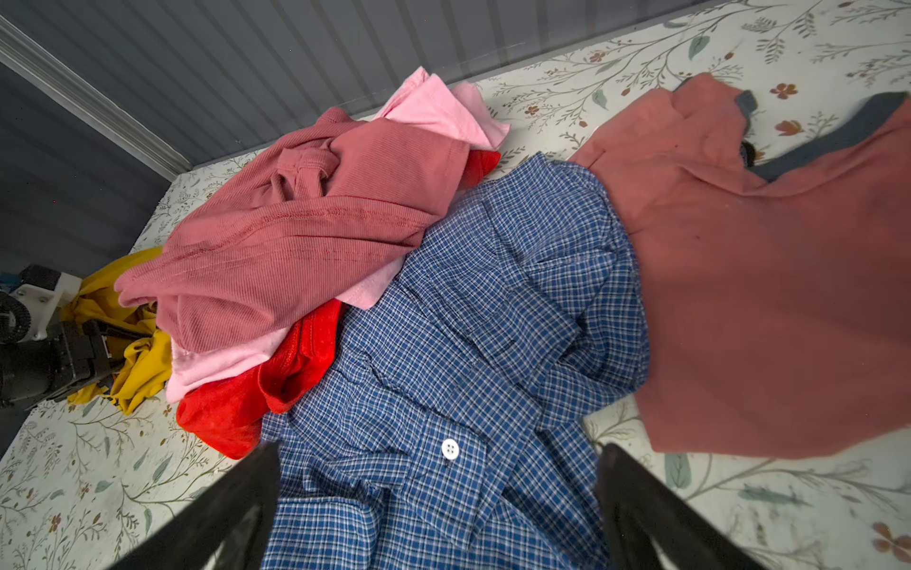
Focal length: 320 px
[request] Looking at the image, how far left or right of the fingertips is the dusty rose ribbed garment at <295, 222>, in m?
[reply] 0.111 m to the left
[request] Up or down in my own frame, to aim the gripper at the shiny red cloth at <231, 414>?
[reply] Down
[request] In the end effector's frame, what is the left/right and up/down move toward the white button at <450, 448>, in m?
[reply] 0.009 m to the right, 0.110 m down
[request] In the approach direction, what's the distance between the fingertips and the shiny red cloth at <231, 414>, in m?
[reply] 0.129 m
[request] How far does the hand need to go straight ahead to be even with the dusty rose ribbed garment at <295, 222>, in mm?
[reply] 184 mm
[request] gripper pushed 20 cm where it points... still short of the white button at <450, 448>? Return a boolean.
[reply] False
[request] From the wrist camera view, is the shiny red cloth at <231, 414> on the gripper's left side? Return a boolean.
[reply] True
